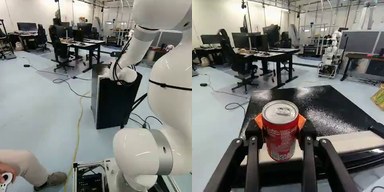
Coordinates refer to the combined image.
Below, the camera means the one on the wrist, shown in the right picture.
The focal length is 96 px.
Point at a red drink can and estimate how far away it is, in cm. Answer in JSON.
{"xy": [280, 138], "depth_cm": 14.2}
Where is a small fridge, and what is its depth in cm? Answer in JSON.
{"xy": [321, 110], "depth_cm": 39.0}
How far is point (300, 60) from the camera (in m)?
5.031
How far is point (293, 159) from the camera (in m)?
0.237
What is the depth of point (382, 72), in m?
2.391
